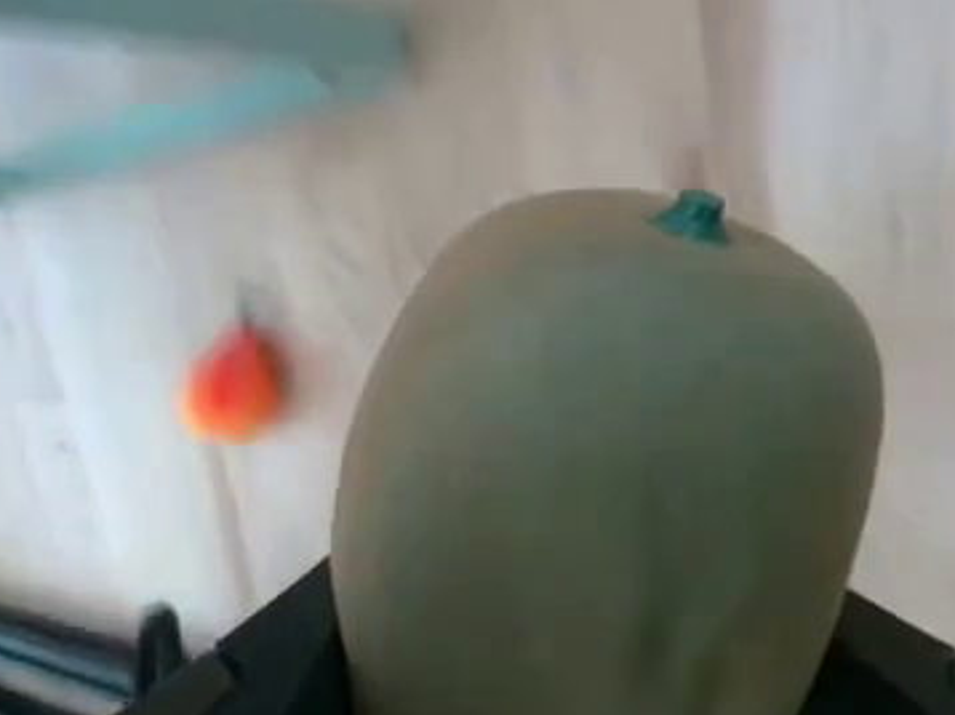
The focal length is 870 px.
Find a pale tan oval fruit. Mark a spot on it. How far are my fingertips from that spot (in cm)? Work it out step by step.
Where the fingertips would meet: pixel (557, 573), depth ≈ 11.0 cm
Pale tan oval fruit: pixel (604, 521), depth ≈ 6.8 cm
Ahead = object depth − fingertip depth = 6.8 − 11.0 = -4.2 cm
Right of the fingertips ≈ 0.0 cm
Down from the fingertips ≈ -1.1 cm
Distance = √(ahead² + right² + down²) = √((-4.2)² + 0.0² + (-1.1)²) = 4.3 cm
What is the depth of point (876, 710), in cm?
7.0
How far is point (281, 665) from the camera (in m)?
0.07
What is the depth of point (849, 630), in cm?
7.9
